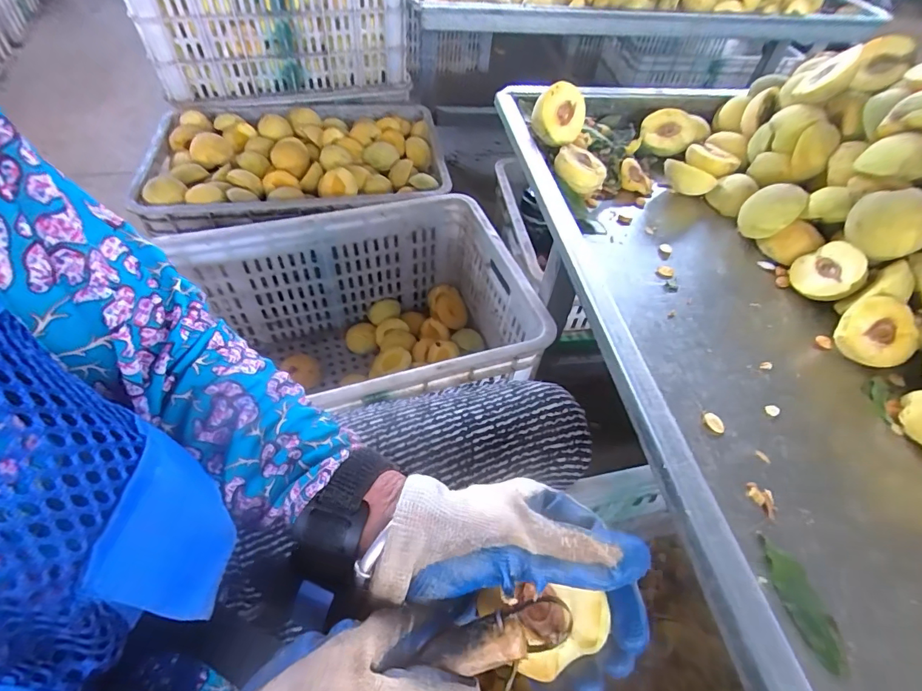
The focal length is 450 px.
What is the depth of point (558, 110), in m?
0.541
